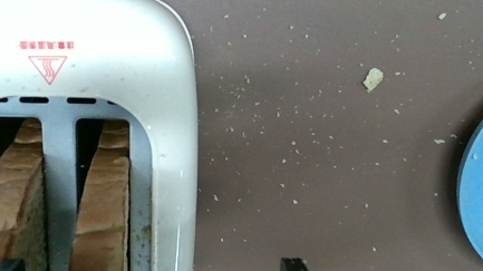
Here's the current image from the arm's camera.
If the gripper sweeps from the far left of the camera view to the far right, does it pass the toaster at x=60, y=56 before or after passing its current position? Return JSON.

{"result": "before"}

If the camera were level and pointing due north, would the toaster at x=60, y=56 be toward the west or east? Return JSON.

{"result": "west"}

